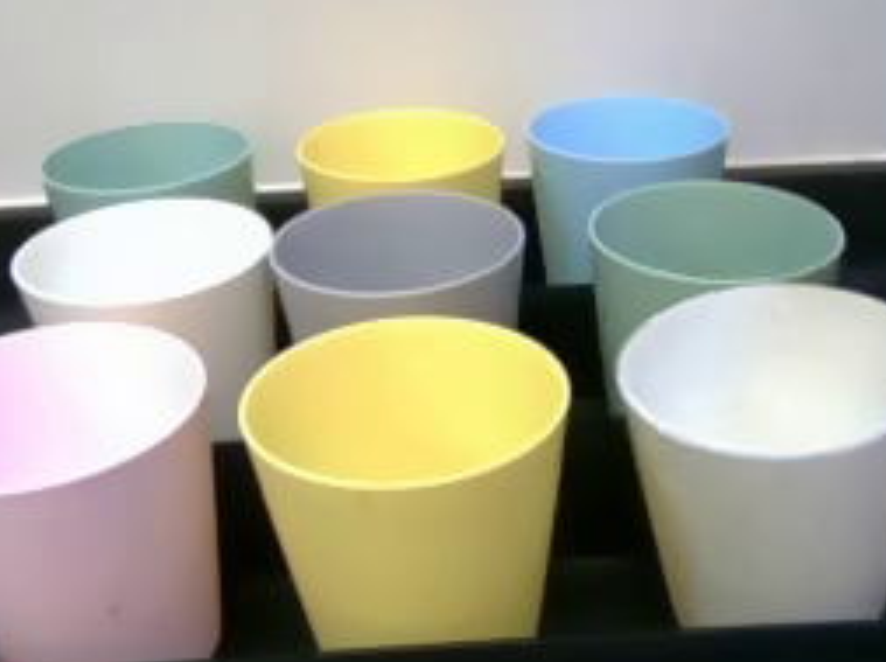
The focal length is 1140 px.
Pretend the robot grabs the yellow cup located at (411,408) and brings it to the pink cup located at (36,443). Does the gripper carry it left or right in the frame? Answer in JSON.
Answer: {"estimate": "left"}
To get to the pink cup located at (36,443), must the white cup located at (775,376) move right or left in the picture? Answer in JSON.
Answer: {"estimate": "left"}
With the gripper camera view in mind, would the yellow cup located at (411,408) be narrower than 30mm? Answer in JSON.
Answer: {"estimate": false}
